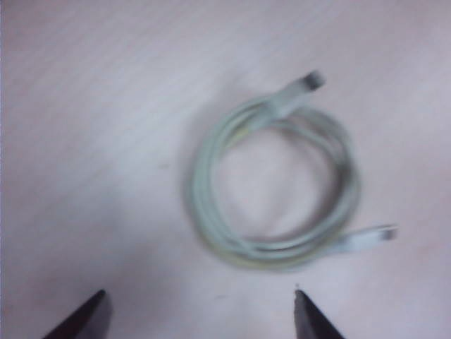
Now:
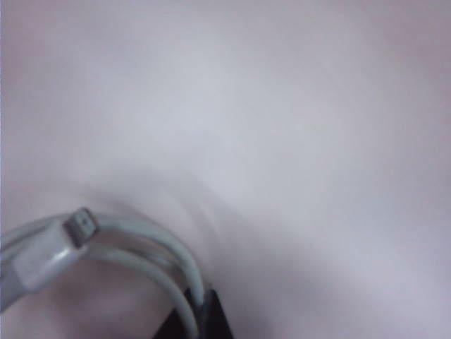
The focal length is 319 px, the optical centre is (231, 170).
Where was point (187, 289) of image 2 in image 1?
on the gripper
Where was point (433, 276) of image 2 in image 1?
out of view
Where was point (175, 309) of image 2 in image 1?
on the gripper
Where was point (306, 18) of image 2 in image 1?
[431, 28]
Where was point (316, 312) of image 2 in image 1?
[414, 204]
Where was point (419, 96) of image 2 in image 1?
out of view
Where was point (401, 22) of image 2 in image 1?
out of view
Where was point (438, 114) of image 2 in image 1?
out of view
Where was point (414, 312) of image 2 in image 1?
out of view
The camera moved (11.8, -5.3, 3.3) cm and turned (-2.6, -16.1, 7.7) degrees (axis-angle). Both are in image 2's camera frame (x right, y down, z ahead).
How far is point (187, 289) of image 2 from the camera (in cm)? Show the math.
In image 1: it moves with the camera, so can't triangulate
Depth ≈ 9.3 cm
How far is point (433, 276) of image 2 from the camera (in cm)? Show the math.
In image 1: out of view, so can't triangulate
Depth ≈ 11.1 cm
